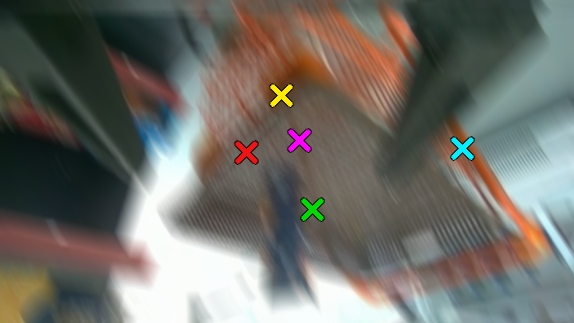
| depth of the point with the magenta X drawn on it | 44.2 centimeters |
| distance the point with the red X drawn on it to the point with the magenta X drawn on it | 12.0 centimeters |
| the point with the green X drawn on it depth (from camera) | 58.2 centimeters |
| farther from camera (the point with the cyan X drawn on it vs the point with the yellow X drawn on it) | the point with the cyan X drawn on it |
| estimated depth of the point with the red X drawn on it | 34.3 centimeters |
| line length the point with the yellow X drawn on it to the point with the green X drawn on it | 30.5 centimeters |
